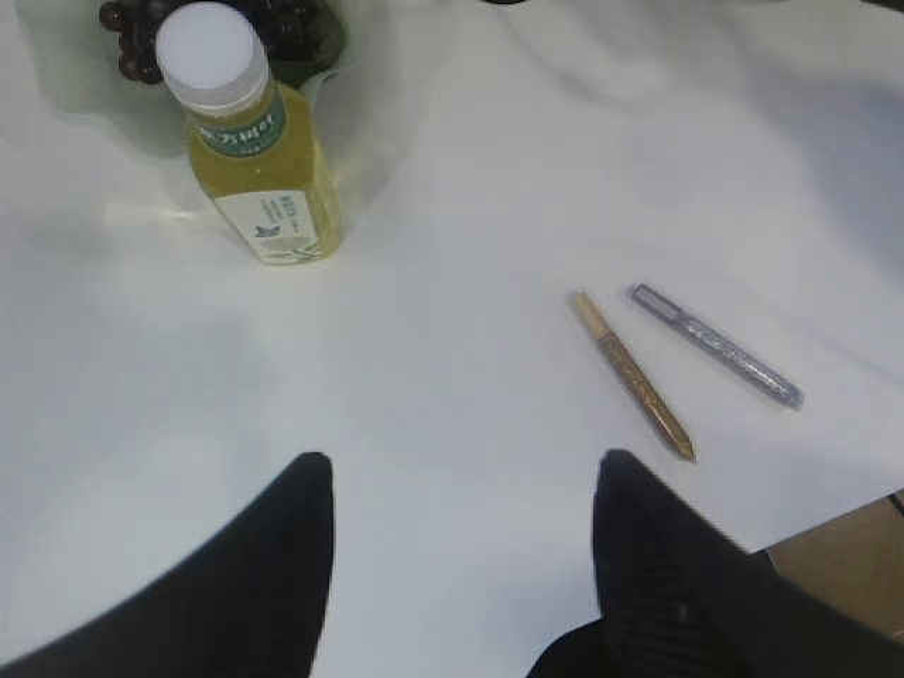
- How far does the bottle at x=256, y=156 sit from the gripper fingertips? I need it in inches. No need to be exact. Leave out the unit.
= 10
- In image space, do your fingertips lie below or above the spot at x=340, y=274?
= below
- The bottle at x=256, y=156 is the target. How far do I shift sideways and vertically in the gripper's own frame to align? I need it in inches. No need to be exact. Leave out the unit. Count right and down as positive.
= (-4, -1)
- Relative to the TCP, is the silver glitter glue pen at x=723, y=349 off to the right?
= yep
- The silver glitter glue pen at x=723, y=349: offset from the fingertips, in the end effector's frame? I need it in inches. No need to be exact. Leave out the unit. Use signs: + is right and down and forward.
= (7, 4, 13)
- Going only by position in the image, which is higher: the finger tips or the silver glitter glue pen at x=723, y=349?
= the silver glitter glue pen at x=723, y=349
